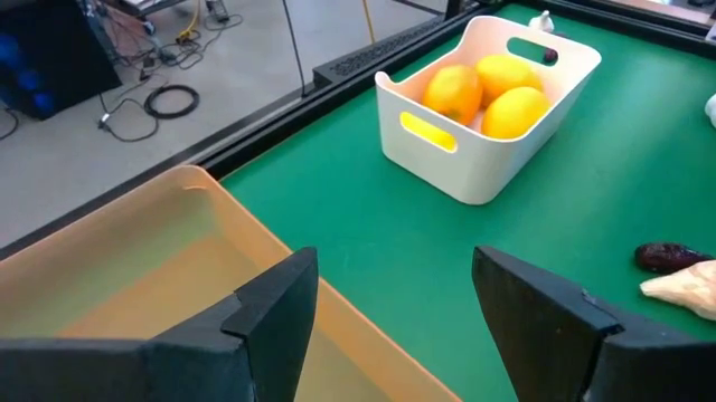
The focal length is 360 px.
<question>sideways and vertical correction to aim the gripper at the tan tray located at <93, 284> in millimetres? Answer in a sentence.</question>
<answer>The alignment correction needed for the tan tray located at <93, 284> in the gripper's own frame is 198 mm to the left and 83 mm down.</answer>
<question>sideways and vertical correction to aim the gripper at the garlic located at <685, 288> in millimetres? Answer in a sentence.</question>
<answer>The alignment correction needed for the garlic located at <685, 288> in the gripper's own frame is 215 mm to the right and 85 mm down.</answer>
<question>How far should you strafe to line up with the eggplant located at <665, 258> in millimetres? Answer in a sentence.</question>
<answer>To be in line with the eggplant located at <665, 258>, the fingertips should slide 216 mm to the right.</answer>
